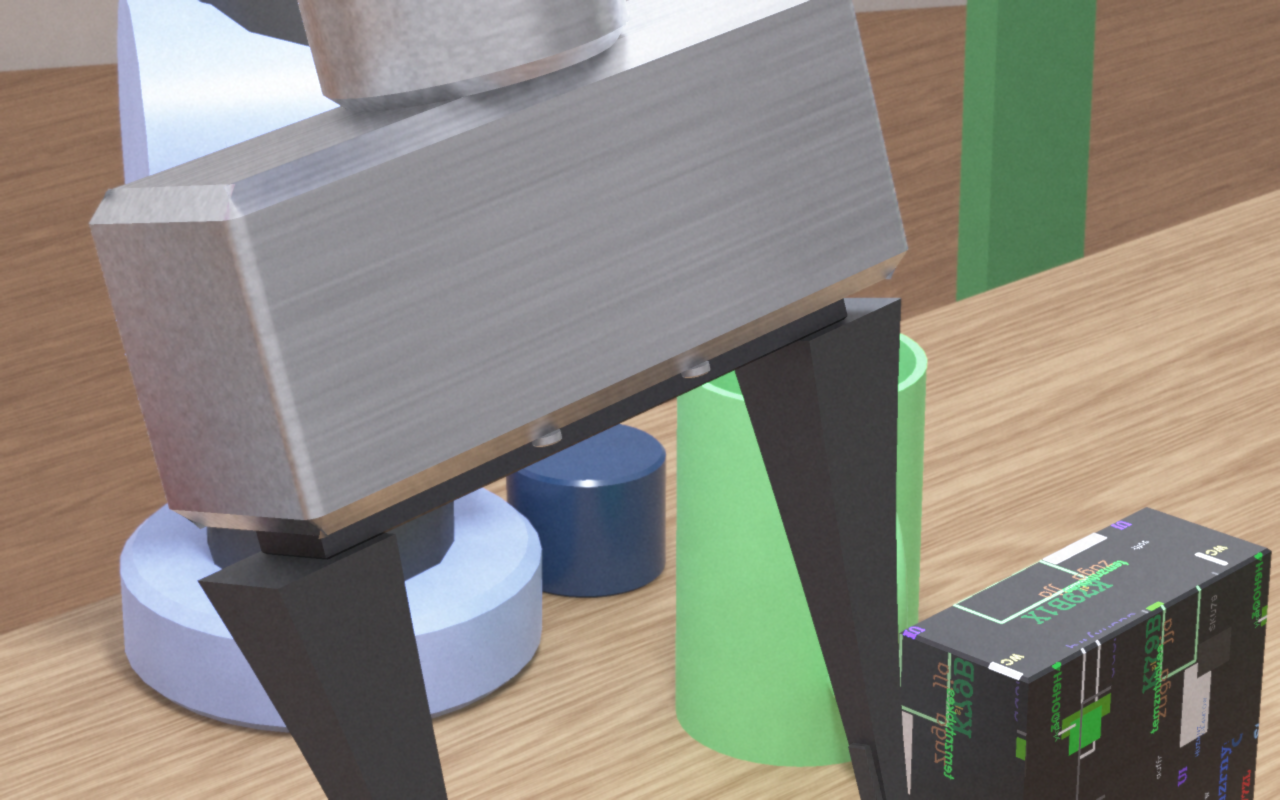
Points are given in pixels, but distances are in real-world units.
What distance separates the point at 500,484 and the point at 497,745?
191 millimetres

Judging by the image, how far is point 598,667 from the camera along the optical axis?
1.126 meters

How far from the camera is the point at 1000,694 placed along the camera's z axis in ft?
2.506

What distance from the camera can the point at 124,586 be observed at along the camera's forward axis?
111.2cm

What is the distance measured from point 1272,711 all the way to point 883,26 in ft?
10.533

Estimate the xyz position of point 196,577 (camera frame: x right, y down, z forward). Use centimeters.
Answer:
(-13.4, 5.4, 110.4)

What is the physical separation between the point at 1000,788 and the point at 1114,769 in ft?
0.112

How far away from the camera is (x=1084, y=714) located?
2.549 feet

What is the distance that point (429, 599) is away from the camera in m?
1.090

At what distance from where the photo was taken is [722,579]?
105.2 cm

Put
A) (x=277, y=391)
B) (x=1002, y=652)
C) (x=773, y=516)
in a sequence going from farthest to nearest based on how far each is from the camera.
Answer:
(x=773, y=516) > (x=1002, y=652) > (x=277, y=391)

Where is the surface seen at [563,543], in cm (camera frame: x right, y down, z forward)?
(-2.4, 4.6, 116.4)

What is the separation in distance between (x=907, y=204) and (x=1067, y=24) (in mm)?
902

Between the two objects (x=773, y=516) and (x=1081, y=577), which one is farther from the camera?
(x=773, y=516)

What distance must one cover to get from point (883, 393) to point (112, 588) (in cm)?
225.8

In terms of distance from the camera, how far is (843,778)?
3.477 ft

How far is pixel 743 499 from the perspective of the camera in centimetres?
103.8

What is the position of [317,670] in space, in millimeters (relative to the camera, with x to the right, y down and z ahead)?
(-50, 42, 563)

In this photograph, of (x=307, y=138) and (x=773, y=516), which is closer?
(x=307, y=138)

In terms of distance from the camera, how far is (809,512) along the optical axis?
644 millimetres

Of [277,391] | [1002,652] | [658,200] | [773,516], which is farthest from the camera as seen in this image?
[773,516]

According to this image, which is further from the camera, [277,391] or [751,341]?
[751,341]

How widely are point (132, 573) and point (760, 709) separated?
0.654ft
